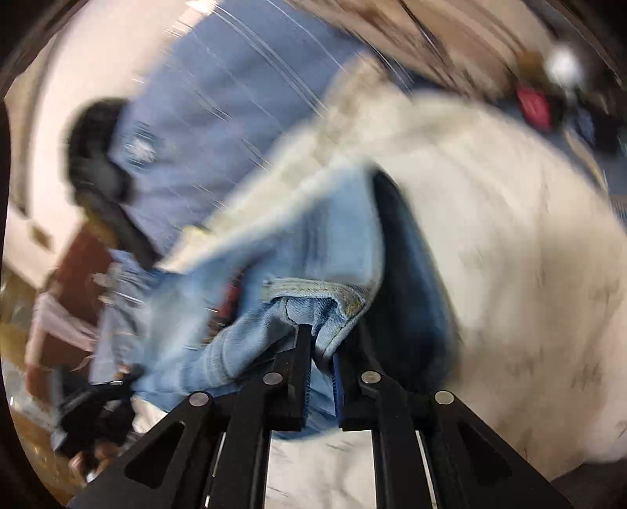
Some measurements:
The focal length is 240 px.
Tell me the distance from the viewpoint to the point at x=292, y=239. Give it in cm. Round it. 23 cm or so.
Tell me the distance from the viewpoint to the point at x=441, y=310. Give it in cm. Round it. 15 cm or so.
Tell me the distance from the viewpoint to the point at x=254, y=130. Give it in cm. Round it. 39 cm or so.
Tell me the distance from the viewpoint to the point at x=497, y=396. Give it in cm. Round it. 10 cm or so.
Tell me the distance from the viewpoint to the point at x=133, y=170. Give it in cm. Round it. 47 cm or so.
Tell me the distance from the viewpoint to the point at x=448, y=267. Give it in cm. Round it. 16 cm or so.
